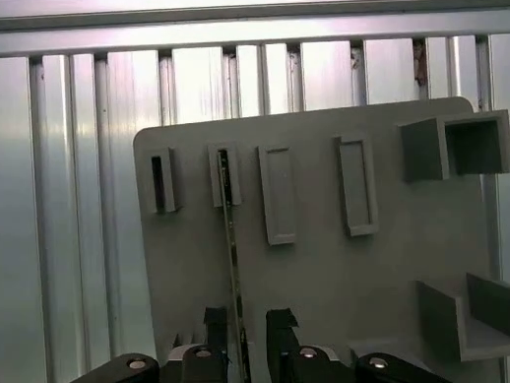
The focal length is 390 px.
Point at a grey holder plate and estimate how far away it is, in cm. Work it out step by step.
Position in the image: (339, 236)
Opposite edges: (149, 281), (485, 248)
Size in the image = sqrt((485 - 149)^2 + (281 - 248)^2) = 338 px
Real size ≈ 20.6 cm
Depth = focal length * real size / size in the image = 390 * 20.6 / 338 = 23.8 cm
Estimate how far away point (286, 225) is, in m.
0.225
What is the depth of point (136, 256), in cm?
24.0
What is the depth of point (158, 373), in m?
0.107
